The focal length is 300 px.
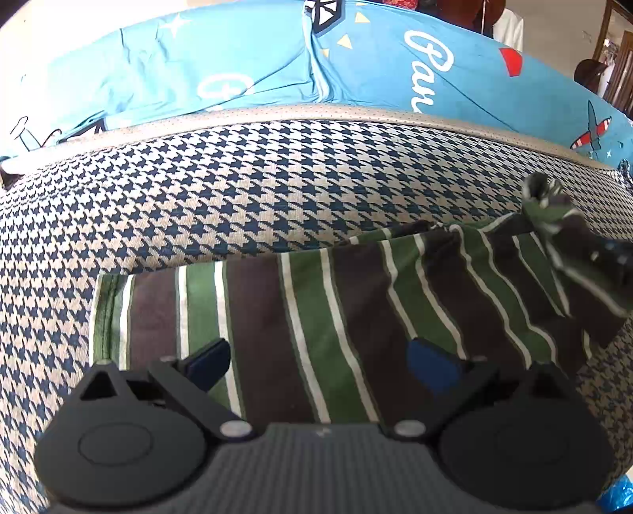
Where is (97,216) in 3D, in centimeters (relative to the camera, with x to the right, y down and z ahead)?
(-20.7, -5.2, 21.0)

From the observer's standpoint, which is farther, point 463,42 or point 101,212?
point 463,42

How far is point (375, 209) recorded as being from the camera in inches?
9.24

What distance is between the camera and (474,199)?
0.257 metres

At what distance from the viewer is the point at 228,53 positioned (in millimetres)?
292

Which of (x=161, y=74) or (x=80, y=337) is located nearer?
(x=80, y=337)

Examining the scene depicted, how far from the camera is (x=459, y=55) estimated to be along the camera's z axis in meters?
0.318

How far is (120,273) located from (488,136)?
1.509 ft

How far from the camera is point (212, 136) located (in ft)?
0.913

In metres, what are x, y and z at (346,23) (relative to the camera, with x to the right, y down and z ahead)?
(0.032, -0.330, 0.286)

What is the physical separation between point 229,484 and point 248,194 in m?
0.220

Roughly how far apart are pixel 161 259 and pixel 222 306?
2.54 inches

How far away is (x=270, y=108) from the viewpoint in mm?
315

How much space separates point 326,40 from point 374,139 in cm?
16.9

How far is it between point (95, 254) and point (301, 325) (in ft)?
0.589

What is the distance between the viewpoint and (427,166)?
11.01 inches

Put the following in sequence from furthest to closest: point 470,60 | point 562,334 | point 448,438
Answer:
point 470,60 > point 562,334 > point 448,438

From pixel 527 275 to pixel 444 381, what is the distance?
181 millimetres

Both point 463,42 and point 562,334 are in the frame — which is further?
point 463,42

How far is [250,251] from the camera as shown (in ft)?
0.656

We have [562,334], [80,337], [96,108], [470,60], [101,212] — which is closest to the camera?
[80,337]

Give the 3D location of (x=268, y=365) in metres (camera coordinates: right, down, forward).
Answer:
(-0.030, 0.051, 0.155)

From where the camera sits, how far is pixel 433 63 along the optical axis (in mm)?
328
